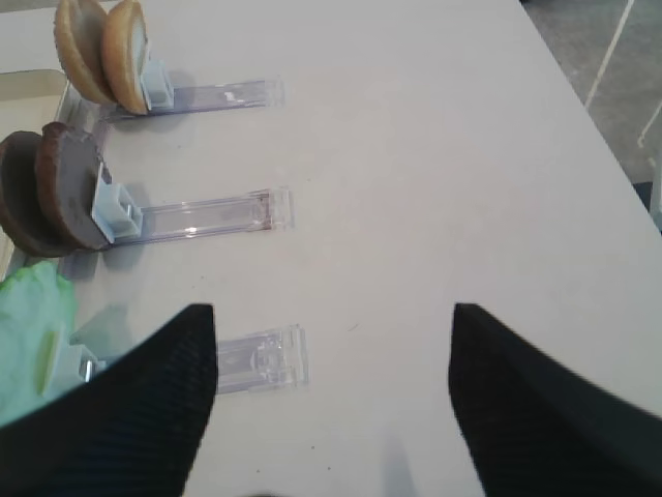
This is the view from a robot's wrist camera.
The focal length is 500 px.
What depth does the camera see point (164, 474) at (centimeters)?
8.8 cm
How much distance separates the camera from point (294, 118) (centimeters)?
47.8 cm
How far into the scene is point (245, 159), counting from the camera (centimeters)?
44.5 cm
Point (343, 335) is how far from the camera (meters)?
0.344 m
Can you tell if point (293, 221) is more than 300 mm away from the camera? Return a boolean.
True
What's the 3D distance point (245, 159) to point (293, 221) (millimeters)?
82 mm
